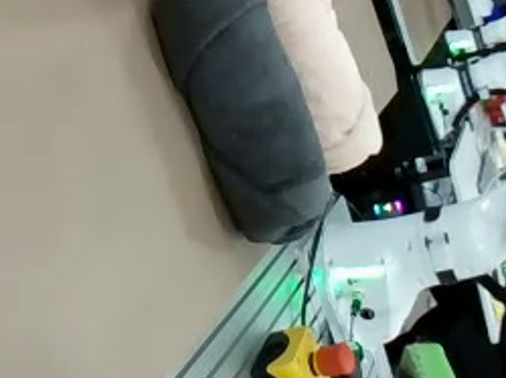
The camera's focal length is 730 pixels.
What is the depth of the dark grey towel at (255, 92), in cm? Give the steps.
Real size ≈ 7.5 cm
Endpoints: (194, 117), (293, 77)
Size in pixels = sqrt((293 - 194)^2 + (117 - 77)^2) = 107 px
Distance from the camera = focal length * real size / size in pixels = 730 * 7.5 / 107 = 51.2 cm
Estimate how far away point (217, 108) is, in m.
0.499
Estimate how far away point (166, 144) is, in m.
0.484
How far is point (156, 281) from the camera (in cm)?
43.6
